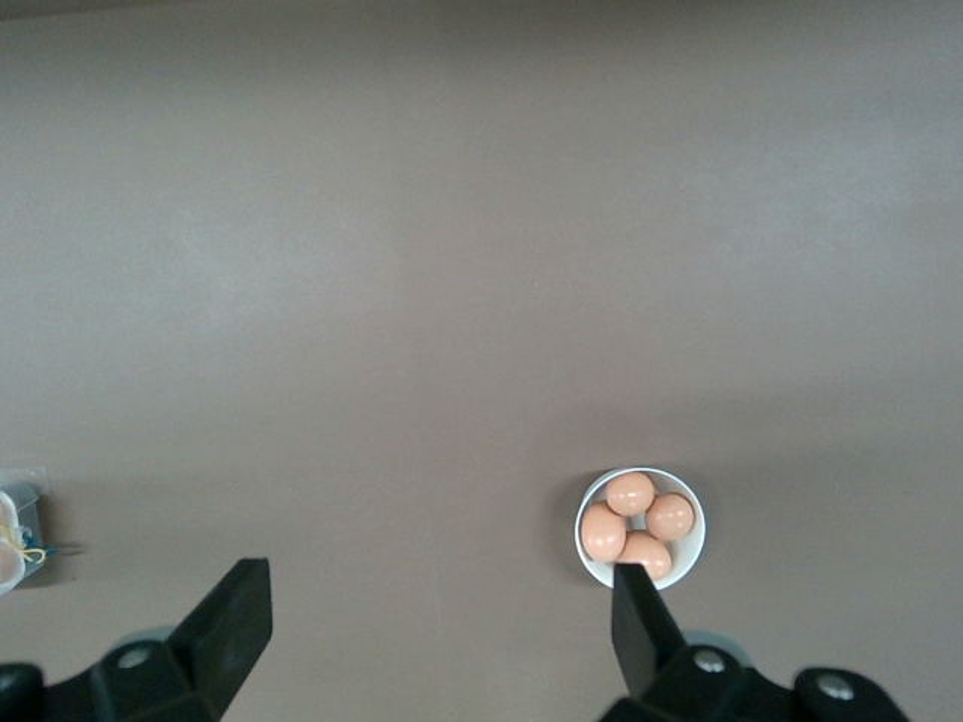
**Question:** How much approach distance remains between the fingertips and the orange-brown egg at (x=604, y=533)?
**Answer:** 34.4 cm along the approach axis.

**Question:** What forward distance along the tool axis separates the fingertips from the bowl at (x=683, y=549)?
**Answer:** 35.4 cm forward.

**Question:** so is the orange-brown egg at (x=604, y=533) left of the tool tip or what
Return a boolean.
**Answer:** false

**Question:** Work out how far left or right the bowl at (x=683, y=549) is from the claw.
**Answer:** 19.8 cm to the right, roughly.

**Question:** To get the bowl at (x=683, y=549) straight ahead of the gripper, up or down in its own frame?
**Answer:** To aim directly at the bowl at (x=683, y=549), the end effector must shift, in its own frame, down.

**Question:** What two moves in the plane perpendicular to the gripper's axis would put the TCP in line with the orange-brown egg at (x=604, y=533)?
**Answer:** It's 12.1 cm to the right and 13.3 cm down in the gripper's frame.

